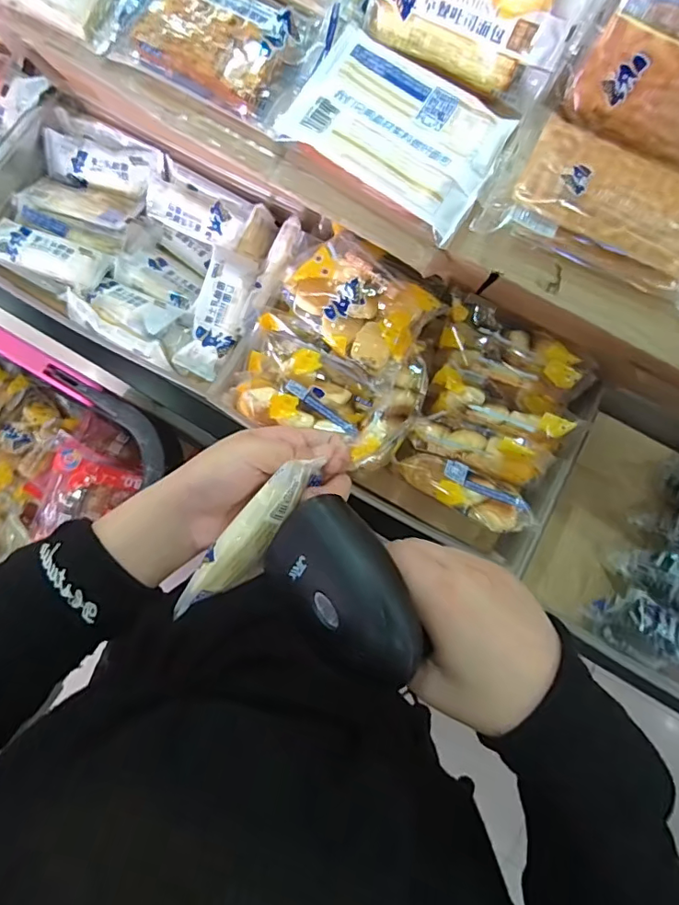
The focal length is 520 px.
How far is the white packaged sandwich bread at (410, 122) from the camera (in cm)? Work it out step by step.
Edge pixels: (312, 74), (481, 187)
Actual size ≈ 14.0 cm
Size in the image = √((481 − 312)² + (187 − 74)²) = 203 px
Depth = focal length × actual size / size in the image = 520 × 14.0 / 203 = 35.9 cm
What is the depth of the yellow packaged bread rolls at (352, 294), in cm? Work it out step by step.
Edge pixels: (298, 264), (420, 349)
Actual size ≈ 12.7 cm
Size in the image = √((420 − 298)² + (349 − 264)²) = 149 px
Depth = focal length × actual size / size in the image = 520 × 12.7 / 149 = 44.3 cm
